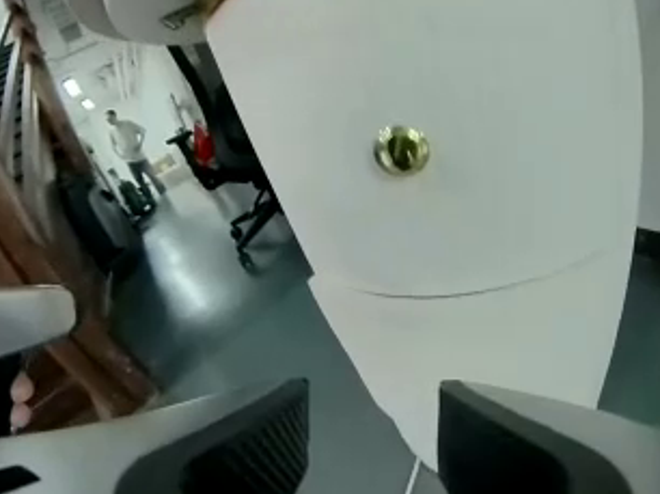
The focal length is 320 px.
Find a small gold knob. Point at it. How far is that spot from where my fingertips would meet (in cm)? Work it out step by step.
Where the fingertips would meet: at (357, 372), depth ~ 10.7 cm
Small gold knob: at (402, 149), depth ~ 15.2 cm
Ahead = object depth - fingertip depth = 15.2 - 10.7 = 4.5 cm
Right of the fingertips ~ 1.9 cm
Down from the fingertips ~ -8.6 cm
Distance = sqrt(ahead**2 + right**2 + down**2) = sqrt(4.5**2 + 1.9**2 + (-8.6)**2) = 9.9 cm
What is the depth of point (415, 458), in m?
0.52
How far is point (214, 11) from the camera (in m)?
0.17
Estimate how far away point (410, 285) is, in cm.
21.5
